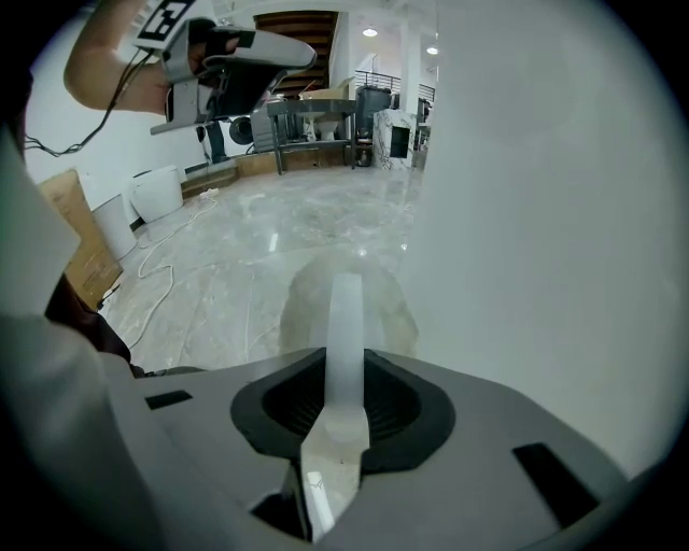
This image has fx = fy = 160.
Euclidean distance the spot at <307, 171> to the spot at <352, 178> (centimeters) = 80
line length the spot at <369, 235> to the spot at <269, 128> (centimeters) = 247
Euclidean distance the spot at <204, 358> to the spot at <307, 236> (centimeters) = 51
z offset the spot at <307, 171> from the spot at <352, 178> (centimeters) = 42
